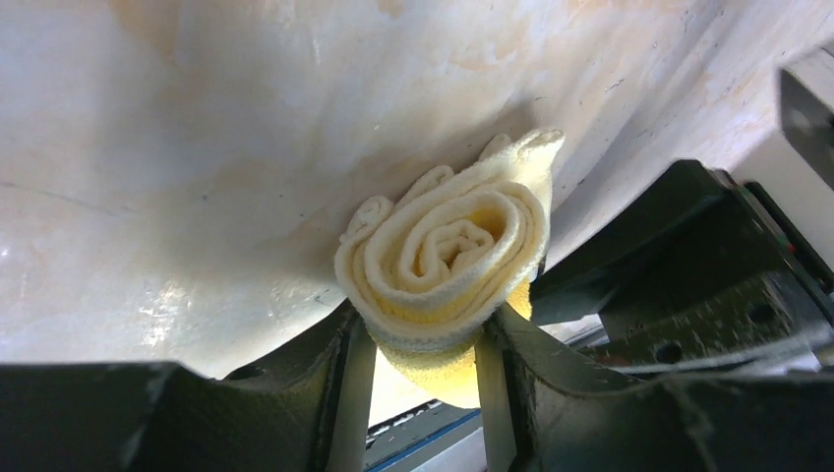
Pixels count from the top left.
Prompt: Check the distance from my fingertips to the yellow towel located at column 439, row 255. Give it in centimetres. Leave out the unit.
Response: 3.4

